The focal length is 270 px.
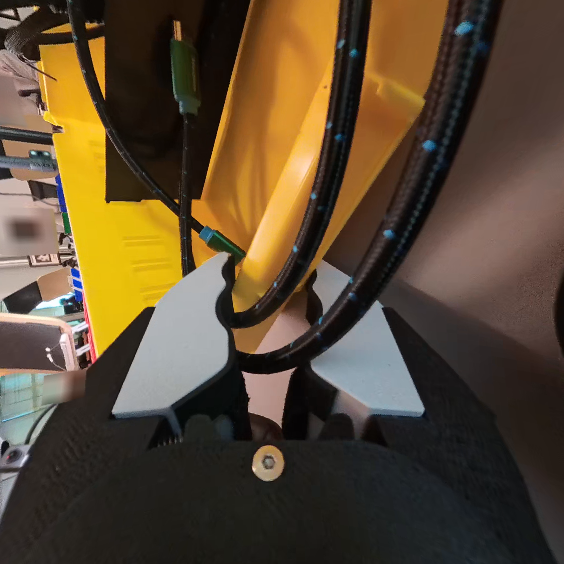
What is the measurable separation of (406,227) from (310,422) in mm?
122

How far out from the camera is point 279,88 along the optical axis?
14.9 cm

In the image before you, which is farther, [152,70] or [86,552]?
[152,70]

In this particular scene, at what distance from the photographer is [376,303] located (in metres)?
0.096

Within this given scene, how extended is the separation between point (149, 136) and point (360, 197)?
0.508ft

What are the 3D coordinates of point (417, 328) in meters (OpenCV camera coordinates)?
(0.055, 0.018, 0.111)

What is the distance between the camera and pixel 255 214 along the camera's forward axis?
0.179 meters

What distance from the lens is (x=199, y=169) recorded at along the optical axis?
20.0cm

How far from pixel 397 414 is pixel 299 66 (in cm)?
16.0

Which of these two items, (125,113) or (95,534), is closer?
(95,534)

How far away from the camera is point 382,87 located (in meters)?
0.066

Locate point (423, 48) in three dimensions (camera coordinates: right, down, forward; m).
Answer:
(0.034, -0.056, 0.065)

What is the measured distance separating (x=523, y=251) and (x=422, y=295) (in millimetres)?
33

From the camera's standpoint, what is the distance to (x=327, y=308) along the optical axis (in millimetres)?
93

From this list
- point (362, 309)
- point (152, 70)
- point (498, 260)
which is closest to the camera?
point (362, 309)

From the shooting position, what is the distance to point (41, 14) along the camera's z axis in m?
0.149

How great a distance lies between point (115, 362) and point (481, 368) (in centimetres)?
11.7

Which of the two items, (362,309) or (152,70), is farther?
(152,70)

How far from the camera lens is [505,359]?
90 millimetres

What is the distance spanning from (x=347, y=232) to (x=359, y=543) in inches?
4.38

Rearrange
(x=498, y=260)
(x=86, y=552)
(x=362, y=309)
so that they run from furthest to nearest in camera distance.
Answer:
(x=498, y=260) > (x=362, y=309) > (x=86, y=552)

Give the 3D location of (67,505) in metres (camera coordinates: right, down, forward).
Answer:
(-0.038, 0.039, 0.046)

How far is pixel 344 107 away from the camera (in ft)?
0.197
